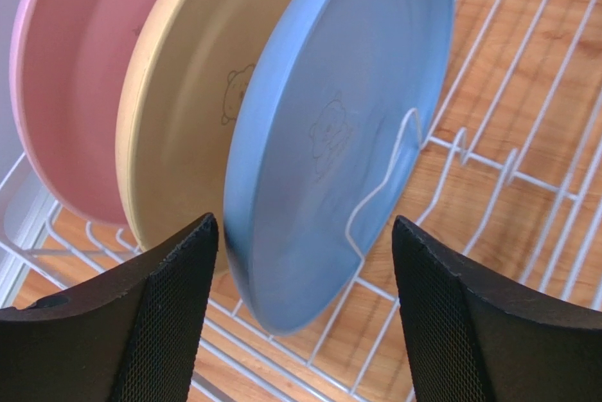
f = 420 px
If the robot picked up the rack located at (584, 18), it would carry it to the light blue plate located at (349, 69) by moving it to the left in the frame.
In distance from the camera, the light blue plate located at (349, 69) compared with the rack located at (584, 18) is closer.
